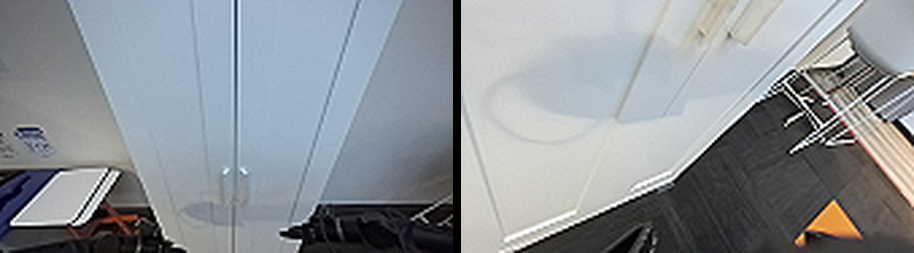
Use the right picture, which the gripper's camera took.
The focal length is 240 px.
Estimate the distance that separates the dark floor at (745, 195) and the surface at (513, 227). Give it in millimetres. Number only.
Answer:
1088
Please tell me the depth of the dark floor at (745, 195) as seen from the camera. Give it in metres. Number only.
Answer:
1.370
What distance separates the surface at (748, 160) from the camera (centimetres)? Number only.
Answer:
154.1
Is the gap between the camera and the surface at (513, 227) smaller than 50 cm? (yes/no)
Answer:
no
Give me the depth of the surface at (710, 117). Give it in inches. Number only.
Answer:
27.1
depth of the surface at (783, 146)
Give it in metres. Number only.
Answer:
1.784
